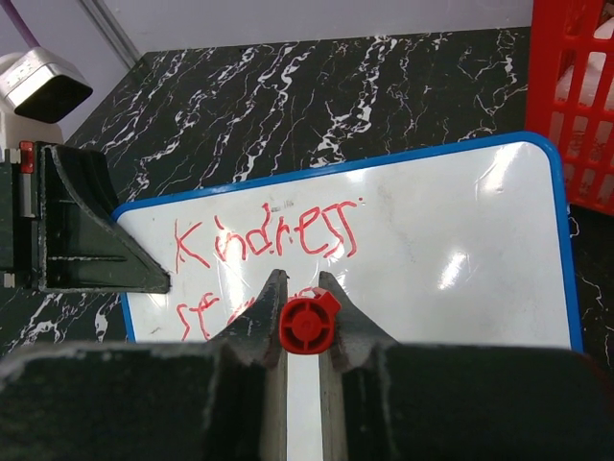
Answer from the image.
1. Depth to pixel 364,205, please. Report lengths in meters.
Depth: 0.233 m.
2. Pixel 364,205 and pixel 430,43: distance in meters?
Approximately 0.417 m.
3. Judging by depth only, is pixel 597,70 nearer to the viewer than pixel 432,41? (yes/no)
yes
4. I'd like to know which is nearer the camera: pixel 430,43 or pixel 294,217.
pixel 294,217
